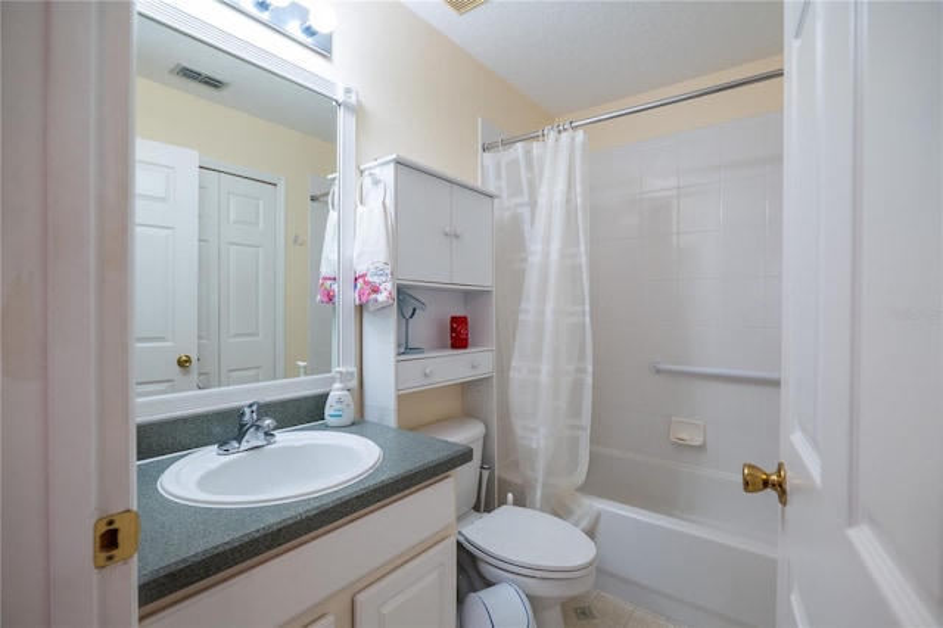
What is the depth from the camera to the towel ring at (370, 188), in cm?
145.0
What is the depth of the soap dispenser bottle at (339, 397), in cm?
130.5
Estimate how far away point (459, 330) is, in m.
1.783
